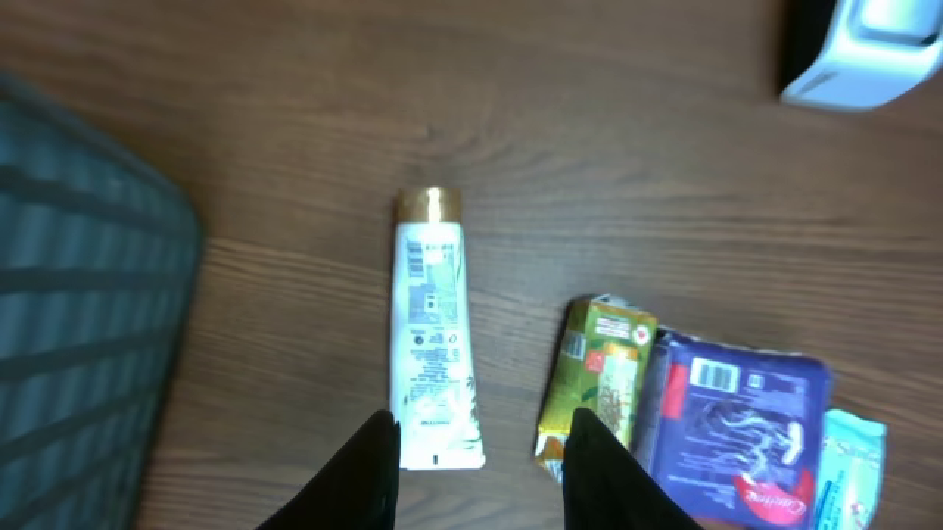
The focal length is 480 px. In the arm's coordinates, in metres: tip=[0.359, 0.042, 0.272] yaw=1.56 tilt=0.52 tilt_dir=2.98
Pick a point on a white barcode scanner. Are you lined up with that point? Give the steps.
White barcode scanner: pixel (865, 43)
Spot straight below the gripper: (441, 334)
Offset right in the image ≈ 0.310 m
Offset up in the image ≈ 0.216 m
Image right, in the arm's axes = (cos(yaw), sin(yaw)) = (cos(1.56), sin(1.56)) = (0.011, 1.000)
Image up, in the arm's axes = (-sin(yaw), cos(yaw)) = (-1.000, 0.011)
Move = offset right × image right + offset up × image up = 0.310 × (0.011, 1.000) + 0.216 × (-1.000, 0.011) = (-0.213, 0.312) m
Goal = tip + move = (0.359, 0.042) + (-0.213, 0.312) = (0.146, 0.354) m
Length of the move = √((-0.213)² + 0.312²) = 0.378 m
Lined up (within 0.02 m)? 0.378 ≥ 0.02, so no
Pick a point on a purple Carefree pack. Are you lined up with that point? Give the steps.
Purple Carefree pack: pixel (744, 402)
Spot straight below the gripper: (441, 334)
Offset right in the image ≈ 0.214 m
Offset up in the image ≈ -0.046 m
Image right, in the arm's axes = (cos(yaw), sin(yaw)) = (cos(1.56), sin(1.56)) = (0.011, 1.000)
Image up, in the arm's axes = (-sin(yaw), cos(yaw)) = (-1.000, 0.011)
Move = offset right × image right + offset up × image up = 0.214 × (0.011, 1.000) + (-0.046) × (-1.000, 0.011) = (0.048, 0.213) m
Goal = tip + move = (0.359, 0.042) + (0.048, 0.213) = (0.407, 0.255) m
Length of the move = √(0.048² + 0.213²) = 0.218 m
Lined up (within 0.02 m)? 0.218 ≥ 0.02, so no
